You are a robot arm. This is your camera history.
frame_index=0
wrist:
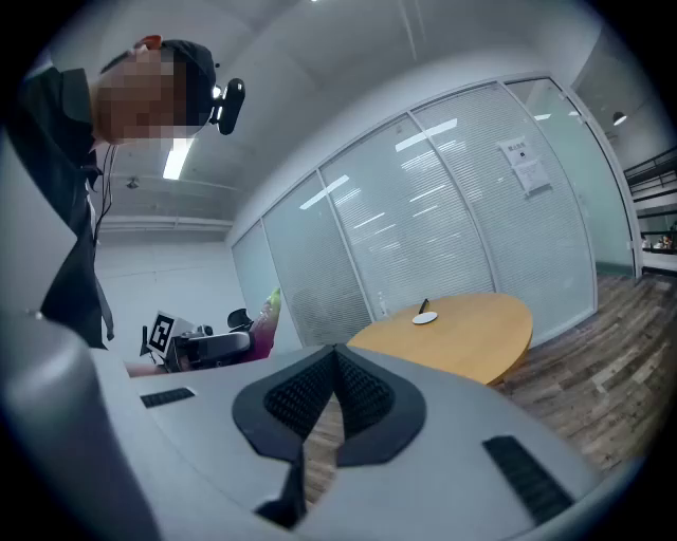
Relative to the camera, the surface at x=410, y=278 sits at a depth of 1.27 m.
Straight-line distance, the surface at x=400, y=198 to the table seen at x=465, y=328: 1.09 m.
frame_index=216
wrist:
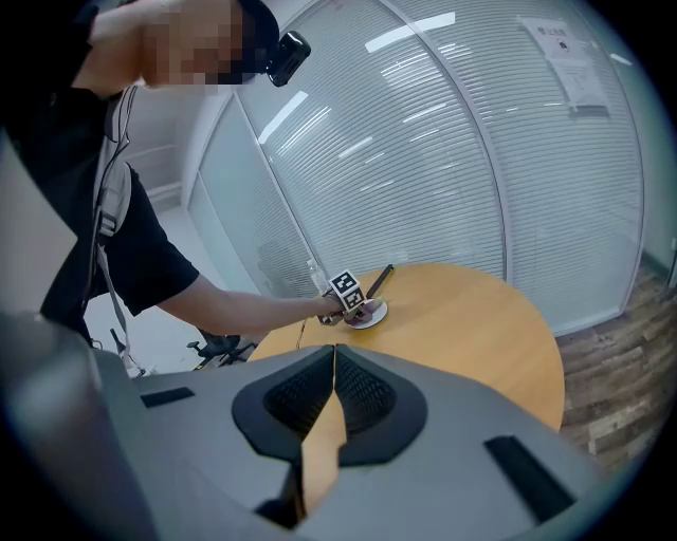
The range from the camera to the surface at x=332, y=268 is 1.08 m.
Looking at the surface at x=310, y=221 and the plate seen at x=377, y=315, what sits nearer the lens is the plate seen at x=377, y=315.
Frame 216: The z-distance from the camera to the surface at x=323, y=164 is 0.76 m.
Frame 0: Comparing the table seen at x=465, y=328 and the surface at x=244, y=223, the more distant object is the surface at x=244, y=223.
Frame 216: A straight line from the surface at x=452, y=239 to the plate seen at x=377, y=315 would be 0.51 m long.
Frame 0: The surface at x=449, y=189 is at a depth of 1.04 m.
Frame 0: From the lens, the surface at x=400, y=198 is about 1.24 m away.
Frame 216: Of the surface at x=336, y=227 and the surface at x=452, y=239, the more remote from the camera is the surface at x=336, y=227.
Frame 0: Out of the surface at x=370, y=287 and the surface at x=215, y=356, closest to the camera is the surface at x=215, y=356.
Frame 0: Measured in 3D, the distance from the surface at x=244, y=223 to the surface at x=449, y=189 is 2.69 m.
